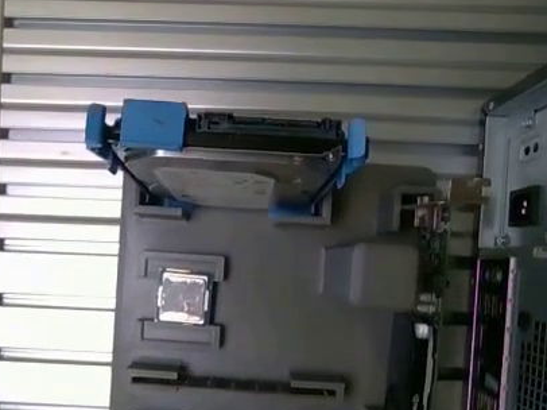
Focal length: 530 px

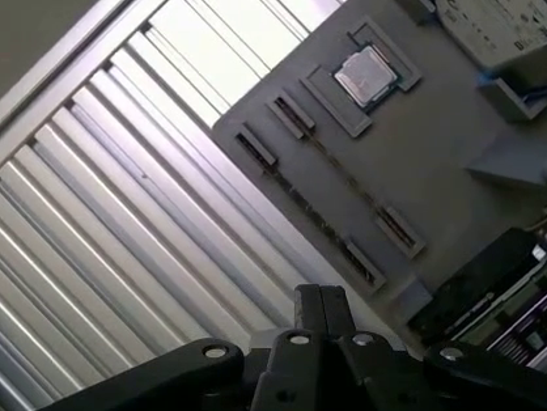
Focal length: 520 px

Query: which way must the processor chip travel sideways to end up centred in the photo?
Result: Left.
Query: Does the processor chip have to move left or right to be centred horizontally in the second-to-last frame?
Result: Right.
